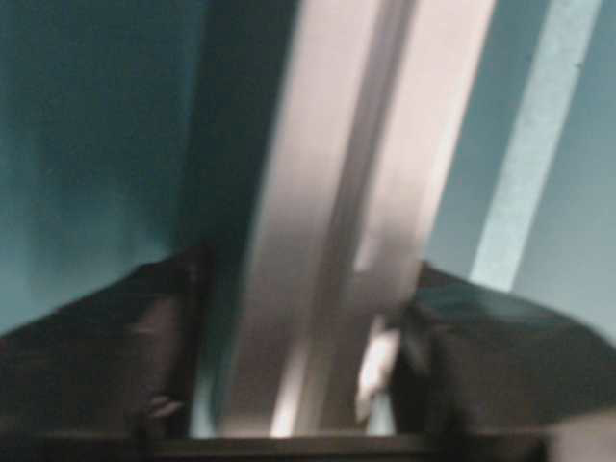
Along the camera's viewing axis, the rail at pixel (338, 242) is 11.1 centimetres out.
The estimated depth of the surface at (602, 224) from the camera is 15.0 centimetres.
The Euclidean distance from the surface at (520, 146) to the surface at (383, 89) measures 5.5 centimetres.
The distance between the lens and the surface at (361, 277) is 11.0 centimetres.
Between the surface at (520, 146) and the surface at (383, 54), the nearer to the camera turns out to be the surface at (383, 54).
Seen from the camera, the surface at (492, 190) lies at a depth of 14.7 centimetres.
Taking depth into account, the rail at pixel (338, 242) and the surface at (361, 277) are 0.8 centimetres apart.
